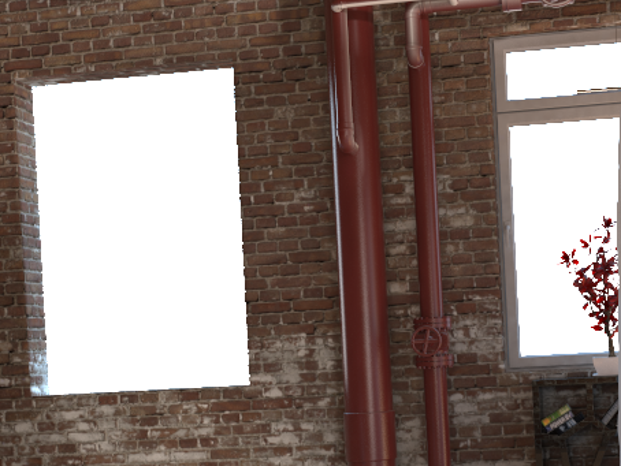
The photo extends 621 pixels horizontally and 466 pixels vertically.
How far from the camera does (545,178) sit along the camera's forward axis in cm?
647

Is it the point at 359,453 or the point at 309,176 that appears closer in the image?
the point at 359,453

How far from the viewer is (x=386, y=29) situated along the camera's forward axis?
6.65 m

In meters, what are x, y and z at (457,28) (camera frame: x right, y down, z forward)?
(0.79, -1.09, 6.56)

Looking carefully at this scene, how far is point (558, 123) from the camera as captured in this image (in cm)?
648

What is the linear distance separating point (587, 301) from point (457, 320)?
2.31ft

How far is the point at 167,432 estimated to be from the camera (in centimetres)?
677

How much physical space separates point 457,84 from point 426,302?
3.96 ft

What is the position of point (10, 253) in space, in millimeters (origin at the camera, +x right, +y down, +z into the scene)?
(-1702, 129, 7090)

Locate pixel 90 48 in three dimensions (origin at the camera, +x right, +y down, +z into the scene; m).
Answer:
(-1.22, -1.02, 7.06)

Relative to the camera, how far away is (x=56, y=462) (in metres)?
6.92

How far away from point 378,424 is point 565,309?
119cm

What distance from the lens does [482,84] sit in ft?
21.3

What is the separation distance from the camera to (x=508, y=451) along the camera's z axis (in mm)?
6299

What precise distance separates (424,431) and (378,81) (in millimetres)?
1910

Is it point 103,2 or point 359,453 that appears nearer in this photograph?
point 359,453

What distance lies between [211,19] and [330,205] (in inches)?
48.7

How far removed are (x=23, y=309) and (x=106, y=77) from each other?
1.41 metres

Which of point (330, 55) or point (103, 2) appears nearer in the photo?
point (330, 55)

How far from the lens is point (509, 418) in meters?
6.31

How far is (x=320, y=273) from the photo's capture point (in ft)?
21.8
